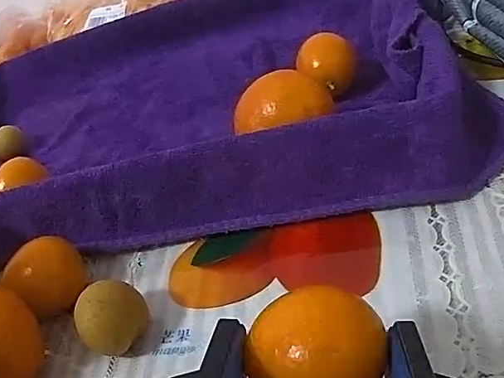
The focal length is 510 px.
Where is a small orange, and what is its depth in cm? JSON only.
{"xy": [317, 354], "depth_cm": 9.9}
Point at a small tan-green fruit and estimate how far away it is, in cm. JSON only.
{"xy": [109, 309], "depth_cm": 16.3}
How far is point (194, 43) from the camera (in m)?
0.36
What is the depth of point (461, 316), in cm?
15.5
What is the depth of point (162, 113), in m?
0.29
